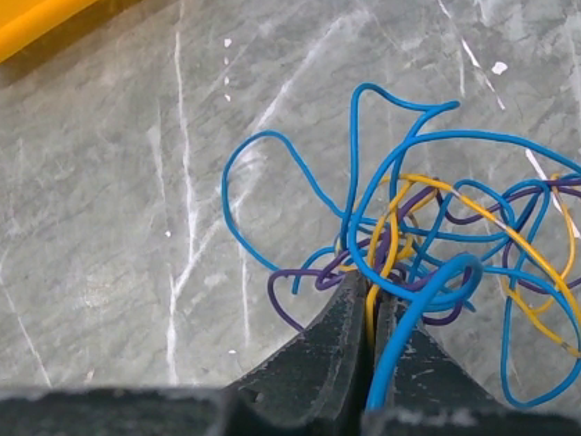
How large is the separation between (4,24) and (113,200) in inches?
3.27

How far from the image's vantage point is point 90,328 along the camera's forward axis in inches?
10.13

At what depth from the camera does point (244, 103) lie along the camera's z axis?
0.280 metres

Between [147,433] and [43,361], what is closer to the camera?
[147,433]

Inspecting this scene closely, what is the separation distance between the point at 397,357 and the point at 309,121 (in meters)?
0.191

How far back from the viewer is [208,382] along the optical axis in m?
0.242

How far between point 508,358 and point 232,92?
16.8 cm

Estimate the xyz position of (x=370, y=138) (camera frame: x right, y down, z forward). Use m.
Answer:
(0.036, -0.035, 0.264)

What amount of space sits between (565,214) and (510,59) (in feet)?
0.262

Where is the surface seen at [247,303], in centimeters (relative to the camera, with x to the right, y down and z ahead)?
(-1.6, 3.4, 25.0)

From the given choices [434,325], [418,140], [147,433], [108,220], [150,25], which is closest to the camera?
[147,433]

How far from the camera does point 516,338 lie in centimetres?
22.6

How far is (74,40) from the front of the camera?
30.5cm

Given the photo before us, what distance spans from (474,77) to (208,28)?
0.420 ft

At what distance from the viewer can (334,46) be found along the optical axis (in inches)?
11.11

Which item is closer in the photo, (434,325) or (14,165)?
(434,325)

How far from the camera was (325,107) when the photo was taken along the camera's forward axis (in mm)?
273

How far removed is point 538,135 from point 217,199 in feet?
0.471

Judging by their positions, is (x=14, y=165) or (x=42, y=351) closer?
(x=42, y=351)

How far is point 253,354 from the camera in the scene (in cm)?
24.3

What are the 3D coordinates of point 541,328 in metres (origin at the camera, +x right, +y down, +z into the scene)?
(0.099, 0.044, 0.224)

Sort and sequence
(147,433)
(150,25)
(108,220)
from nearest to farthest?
(147,433) < (108,220) < (150,25)

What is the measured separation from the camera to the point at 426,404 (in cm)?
7.2
